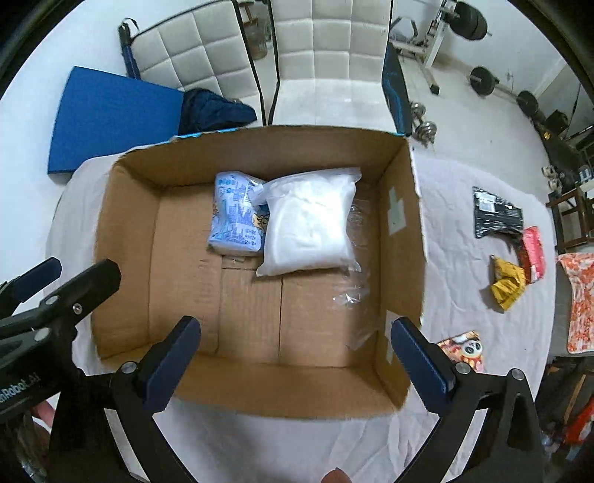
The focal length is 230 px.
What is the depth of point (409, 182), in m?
0.18
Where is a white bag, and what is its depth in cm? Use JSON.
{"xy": [308, 205], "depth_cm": 21.8}
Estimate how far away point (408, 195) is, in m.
0.18
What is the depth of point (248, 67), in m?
0.57
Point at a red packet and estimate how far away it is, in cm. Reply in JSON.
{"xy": [464, 347], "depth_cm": 22.1}
